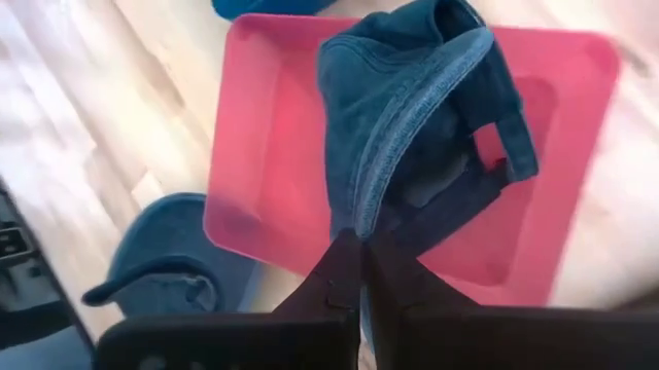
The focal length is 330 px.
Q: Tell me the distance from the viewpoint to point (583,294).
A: 10 inches.
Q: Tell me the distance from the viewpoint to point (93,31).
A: 16 inches.
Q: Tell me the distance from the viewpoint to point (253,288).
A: 13 inches.
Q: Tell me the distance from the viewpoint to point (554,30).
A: 9 inches.
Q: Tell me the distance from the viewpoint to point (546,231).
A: 10 inches.
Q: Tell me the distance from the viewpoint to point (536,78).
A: 9 inches.
